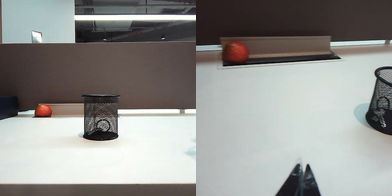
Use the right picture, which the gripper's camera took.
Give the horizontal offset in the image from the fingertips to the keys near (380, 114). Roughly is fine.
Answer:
right by 12 centimeters
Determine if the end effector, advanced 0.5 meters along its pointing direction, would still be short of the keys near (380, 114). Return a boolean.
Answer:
false
